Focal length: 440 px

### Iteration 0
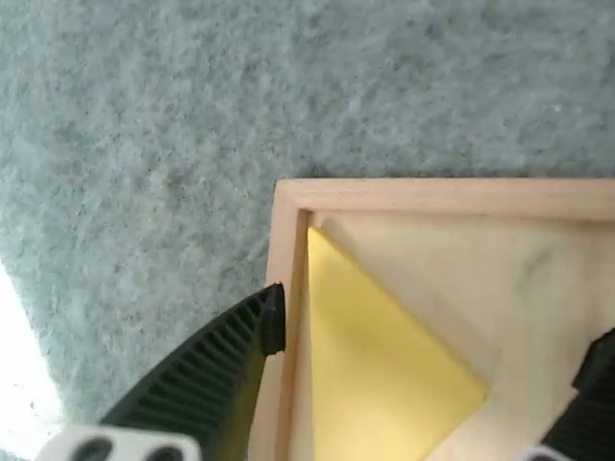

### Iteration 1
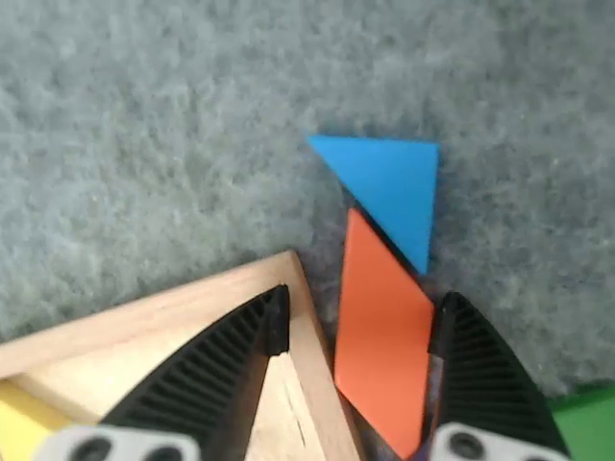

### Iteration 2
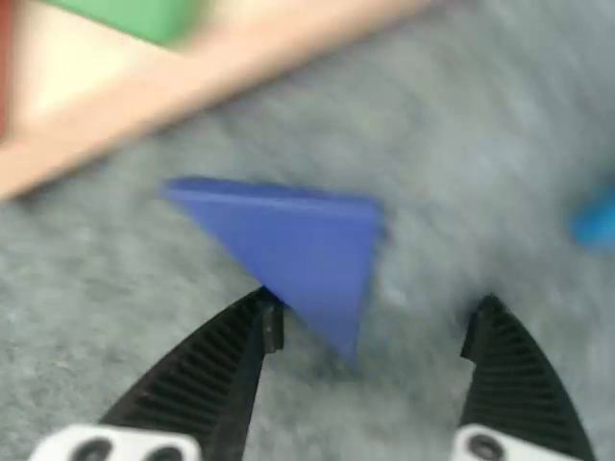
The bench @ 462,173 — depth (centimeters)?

10.6 cm

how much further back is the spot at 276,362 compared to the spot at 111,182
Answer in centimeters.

2.7 cm

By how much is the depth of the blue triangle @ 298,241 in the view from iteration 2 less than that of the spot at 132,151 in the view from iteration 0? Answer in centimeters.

6.6 cm

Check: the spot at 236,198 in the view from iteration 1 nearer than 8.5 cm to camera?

No

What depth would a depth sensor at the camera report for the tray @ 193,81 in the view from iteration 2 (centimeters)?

9.5 cm

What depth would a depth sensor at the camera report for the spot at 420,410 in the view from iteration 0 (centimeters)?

12.0 cm

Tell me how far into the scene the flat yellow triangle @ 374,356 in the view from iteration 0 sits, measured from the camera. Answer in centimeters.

12.7 cm

